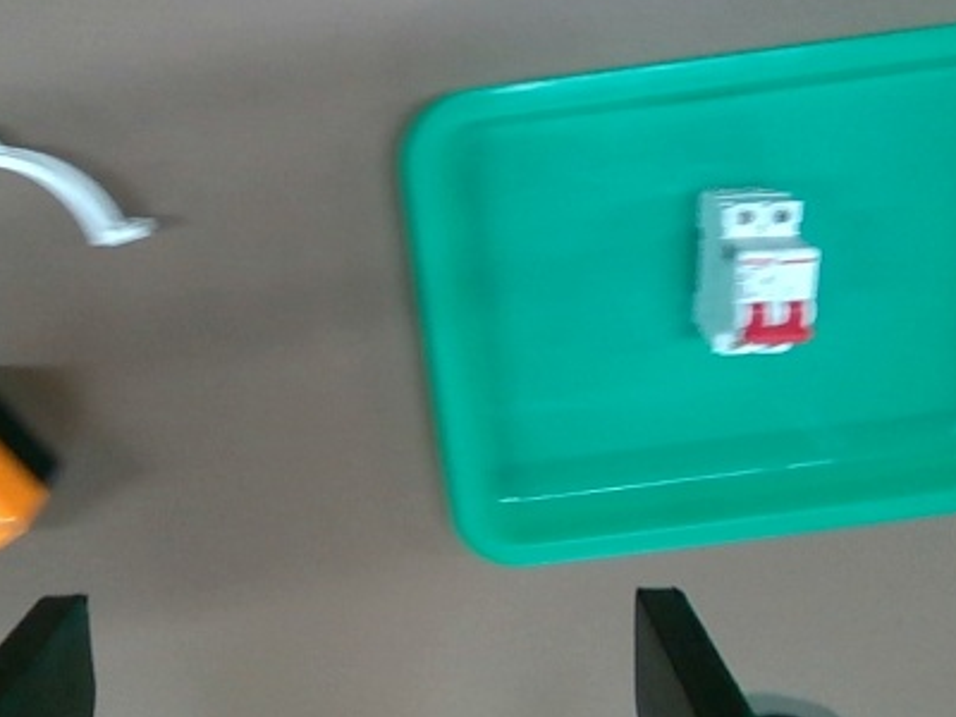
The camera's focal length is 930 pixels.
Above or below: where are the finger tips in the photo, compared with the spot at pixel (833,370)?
below
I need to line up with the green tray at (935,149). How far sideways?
right by 27.6 cm
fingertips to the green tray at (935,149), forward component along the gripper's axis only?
31.6 cm
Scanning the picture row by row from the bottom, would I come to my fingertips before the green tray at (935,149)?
yes
